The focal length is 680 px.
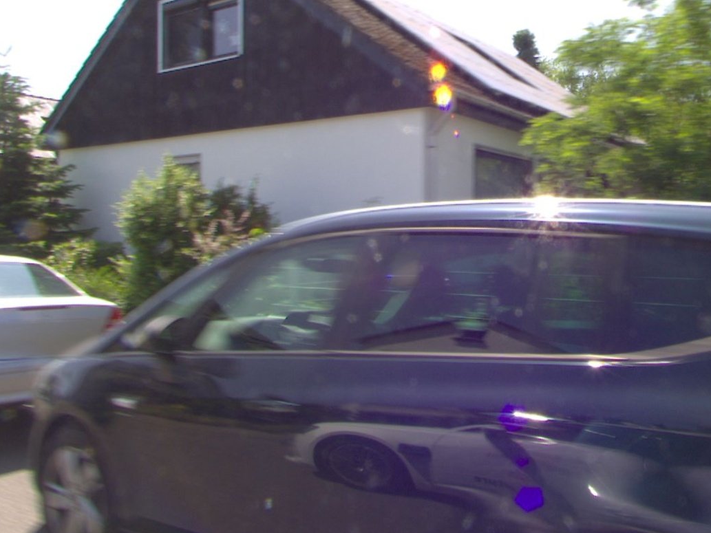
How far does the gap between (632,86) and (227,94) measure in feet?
23.0

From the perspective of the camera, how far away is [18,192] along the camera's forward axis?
14430 mm

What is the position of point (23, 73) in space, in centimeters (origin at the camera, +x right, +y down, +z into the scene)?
(-641, -368, 1454)

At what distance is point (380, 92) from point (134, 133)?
618 centimetres

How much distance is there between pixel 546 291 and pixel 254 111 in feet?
34.4

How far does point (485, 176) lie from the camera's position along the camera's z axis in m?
11.7

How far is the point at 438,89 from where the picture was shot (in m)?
9.28

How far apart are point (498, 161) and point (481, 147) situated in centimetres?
107

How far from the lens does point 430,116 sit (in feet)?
32.4

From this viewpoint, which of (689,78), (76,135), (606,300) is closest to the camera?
(606,300)

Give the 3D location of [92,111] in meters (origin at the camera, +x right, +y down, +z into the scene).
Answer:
(-5.40, -3.15, 15.25)

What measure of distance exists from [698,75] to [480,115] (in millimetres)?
3562

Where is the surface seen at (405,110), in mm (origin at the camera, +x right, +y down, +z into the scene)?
(758, -2218, 9937)

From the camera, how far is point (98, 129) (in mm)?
15109

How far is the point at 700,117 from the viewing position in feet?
32.1

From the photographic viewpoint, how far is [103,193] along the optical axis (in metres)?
15.3

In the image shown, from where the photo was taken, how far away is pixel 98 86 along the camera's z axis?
14977 mm

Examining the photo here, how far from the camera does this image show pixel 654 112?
881 cm

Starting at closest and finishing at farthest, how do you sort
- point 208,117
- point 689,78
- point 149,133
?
1. point 689,78
2. point 208,117
3. point 149,133

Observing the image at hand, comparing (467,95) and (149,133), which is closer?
(467,95)

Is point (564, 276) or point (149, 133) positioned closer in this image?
point (564, 276)

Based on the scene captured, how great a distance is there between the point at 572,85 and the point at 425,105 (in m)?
2.21

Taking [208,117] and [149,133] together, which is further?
[149,133]
